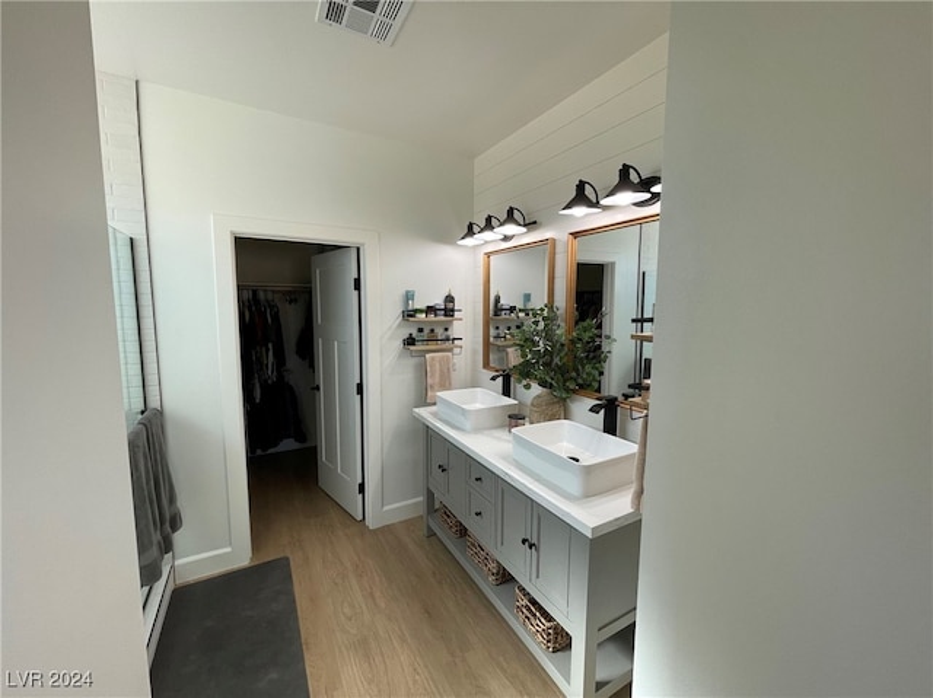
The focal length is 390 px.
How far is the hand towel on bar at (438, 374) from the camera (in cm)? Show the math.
Edges: (432, 352), (433, 403)
Actual size ≈ 37.5 cm
Apparent size = sqrt((433 - 432)^2 + (403 - 352)^2) = 51 px
Depth = focal length * actual size / apparent size = 390 * 37.5 / 51 = 286.8 cm
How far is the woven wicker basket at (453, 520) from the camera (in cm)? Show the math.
Edges: (438, 505), (465, 536)
Actual size ≈ 28.1 cm
Apparent size = sqrt((465 - 438)^2 + (536 - 505)^2) = 41 px
Depth = focal length * actual size / apparent size = 390 * 28.1 / 41 = 267.3 cm
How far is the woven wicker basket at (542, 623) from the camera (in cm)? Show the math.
Edges: (514, 589), (568, 647)
Actual size ≈ 37.0 cm
Apparent size = sqrt((568 - 514)^2 + (647 - 589)^2) = 79 px
Depth = focal length * actual size / apparent size = 390 * 37.0 / 79 = 182.7 cm
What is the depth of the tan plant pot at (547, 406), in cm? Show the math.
Edges: (528, 406), (566, 406)
Actual size ≈ 21.9 cm
Apparent size = 566 - 528 = 38 px
Depth = focal length * actual size / apparent size = 390 * 21.9 / 38 = 224.8 cm
